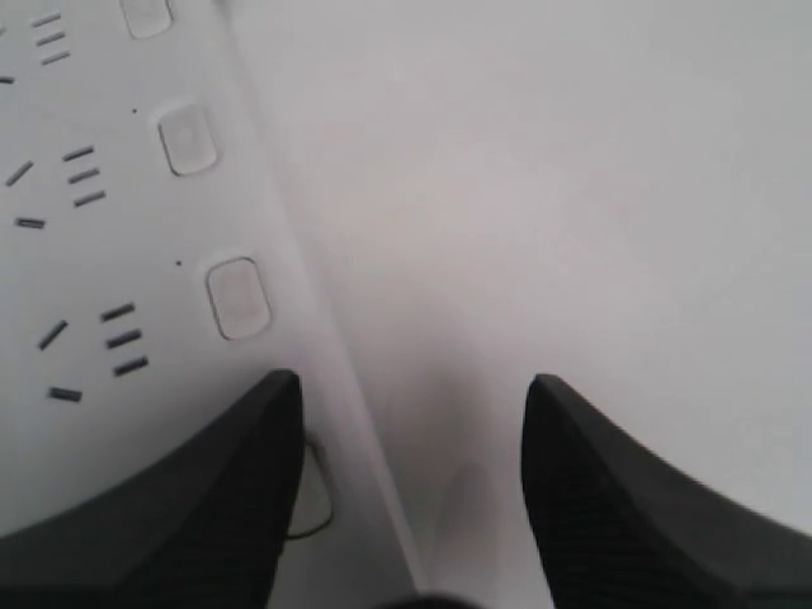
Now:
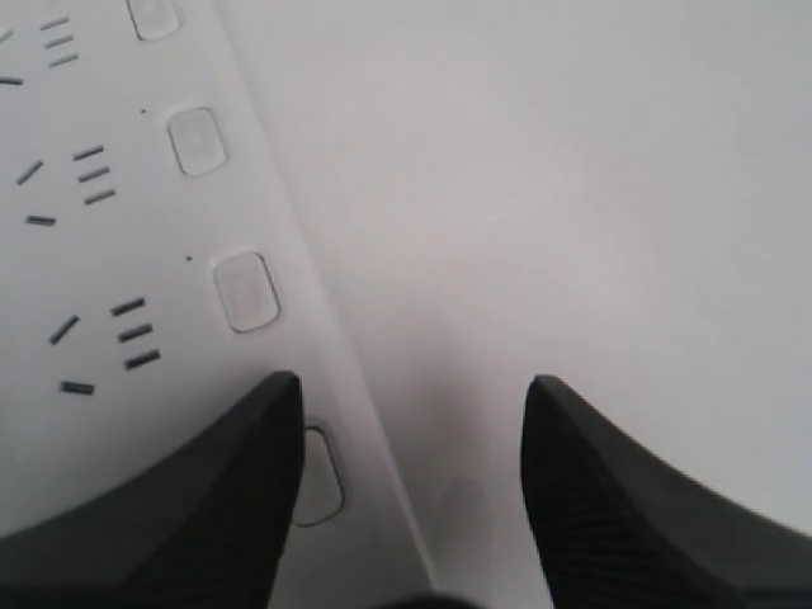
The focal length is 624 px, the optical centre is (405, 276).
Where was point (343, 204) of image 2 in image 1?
[395, 332]
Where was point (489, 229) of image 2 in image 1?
[562, 364]
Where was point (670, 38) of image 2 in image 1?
[767, 134]
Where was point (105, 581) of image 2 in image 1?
on the gripper
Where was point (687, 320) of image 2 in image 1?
[794, 482]
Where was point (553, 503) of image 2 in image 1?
on the gripper
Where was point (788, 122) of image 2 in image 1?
out of view
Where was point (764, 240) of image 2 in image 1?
out of view
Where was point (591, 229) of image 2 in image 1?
[681, 366]
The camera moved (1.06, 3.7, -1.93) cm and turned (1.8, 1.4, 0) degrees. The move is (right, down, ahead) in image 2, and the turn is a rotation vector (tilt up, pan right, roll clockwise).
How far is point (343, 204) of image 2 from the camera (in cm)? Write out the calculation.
In image 1: (395, 332)
Lens distortion: small
Without the rotation = (395, 332) rotated by (-1.8, -1.4, 0) degrees = (380, 352)
Disparity in y = 352 - 204 = 148 px
Pixels from centre = 352 - 276 = 76 px
Depth = (focal length · move down - pixels from centre · move ahead) / disparity = (624 · 3.7 - 76 · (-1.93)) / 148 = (2308.8 - (-146.68)) / 148 = 2455.48 / 148 = 16.6 cm
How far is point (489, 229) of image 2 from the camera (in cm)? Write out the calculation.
In image 1: (562, 364)
Lens distortion: small
Without the rotation = (562, 364) rotated by (-1.8, -1.4, 0) degrees = (547, 384)
Disparity in y = 384 - 229 = 155 px
Pixels from centre = 384 - 276 = 108 px
Depth = (focal length · move down - pixels from centre · move ahead) / disparity = (624 · 3.7 - 108 · (-1.93)) / 155 = (2308.8 - (-208.44)) / 155 = 2517.24 / 155 = 16.2 cm
